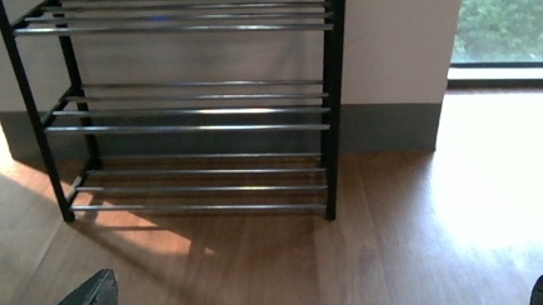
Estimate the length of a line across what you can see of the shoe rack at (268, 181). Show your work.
True size ~ 52.6 cm
Opposite edges: (5, 45), (342, 45)
Size in the image = 342 - 5 = 337 px
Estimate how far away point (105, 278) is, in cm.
9.2
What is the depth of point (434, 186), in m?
1.013
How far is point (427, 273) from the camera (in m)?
0.800
